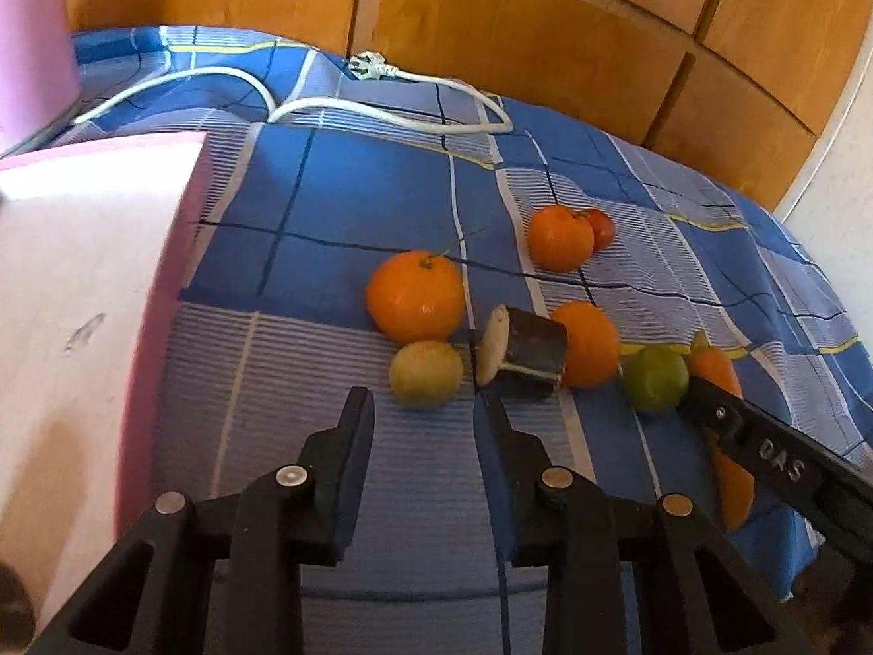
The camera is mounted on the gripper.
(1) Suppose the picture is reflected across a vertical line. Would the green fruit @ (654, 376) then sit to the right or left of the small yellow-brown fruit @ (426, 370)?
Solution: Left
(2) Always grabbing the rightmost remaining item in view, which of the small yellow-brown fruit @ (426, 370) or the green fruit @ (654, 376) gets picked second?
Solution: The small yellow-brown fruit
